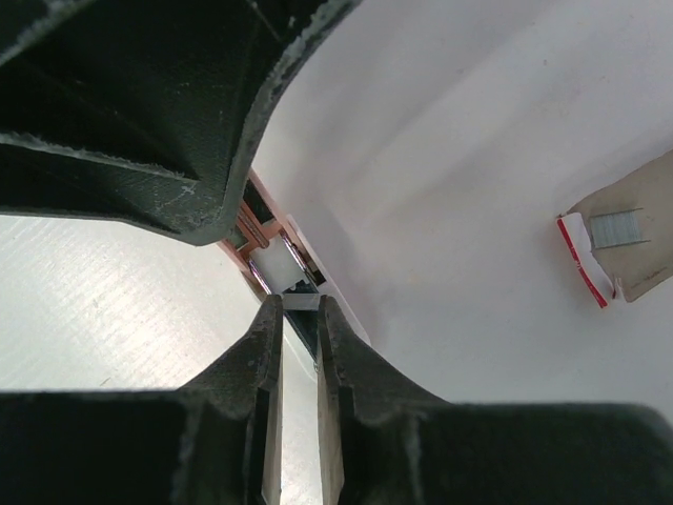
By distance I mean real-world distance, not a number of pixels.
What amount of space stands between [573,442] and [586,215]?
162 mm

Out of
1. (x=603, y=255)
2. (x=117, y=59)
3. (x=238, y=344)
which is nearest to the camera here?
(x=117, y=59)

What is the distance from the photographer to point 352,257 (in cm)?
17.9

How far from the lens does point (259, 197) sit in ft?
0.502

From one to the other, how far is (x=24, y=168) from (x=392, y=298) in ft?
0.432

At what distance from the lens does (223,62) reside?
64 millimetres

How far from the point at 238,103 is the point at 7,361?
0.575 ft

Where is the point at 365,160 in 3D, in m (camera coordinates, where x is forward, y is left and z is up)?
(0.180, -0.011, 0.036)

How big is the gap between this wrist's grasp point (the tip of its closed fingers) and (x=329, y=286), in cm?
1.9

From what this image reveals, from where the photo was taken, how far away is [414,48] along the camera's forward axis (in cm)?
18.1

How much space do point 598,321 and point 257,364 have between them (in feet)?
0.479

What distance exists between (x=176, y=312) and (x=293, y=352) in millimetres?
50

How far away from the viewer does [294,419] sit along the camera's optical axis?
17.7 centimetres

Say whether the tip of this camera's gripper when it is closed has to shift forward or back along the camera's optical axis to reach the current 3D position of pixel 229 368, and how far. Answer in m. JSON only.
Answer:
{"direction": "back", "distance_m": 0.063}

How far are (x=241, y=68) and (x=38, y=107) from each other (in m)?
0.029

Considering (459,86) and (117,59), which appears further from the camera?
(459,86)

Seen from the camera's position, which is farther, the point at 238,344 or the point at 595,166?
the point at 595,166

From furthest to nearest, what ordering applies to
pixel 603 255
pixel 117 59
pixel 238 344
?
pixel 603 255 > pixel 238 344 > pixel 117 59

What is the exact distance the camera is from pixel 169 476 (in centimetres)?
3.2

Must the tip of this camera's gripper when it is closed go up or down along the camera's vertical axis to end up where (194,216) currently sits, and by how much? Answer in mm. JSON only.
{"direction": "up", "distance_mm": 26}

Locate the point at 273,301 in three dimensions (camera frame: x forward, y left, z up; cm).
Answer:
(13.4, 1.9, -1.5)

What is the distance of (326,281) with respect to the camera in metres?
0.160

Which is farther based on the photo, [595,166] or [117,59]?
[595,166]

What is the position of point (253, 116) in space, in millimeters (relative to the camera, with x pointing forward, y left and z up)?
(69, 13, 21)

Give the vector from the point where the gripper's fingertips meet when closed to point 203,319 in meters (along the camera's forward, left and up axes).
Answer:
(0.029, 0.042, -0.010)

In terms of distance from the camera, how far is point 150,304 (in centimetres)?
17.9

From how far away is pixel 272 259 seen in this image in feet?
0.512
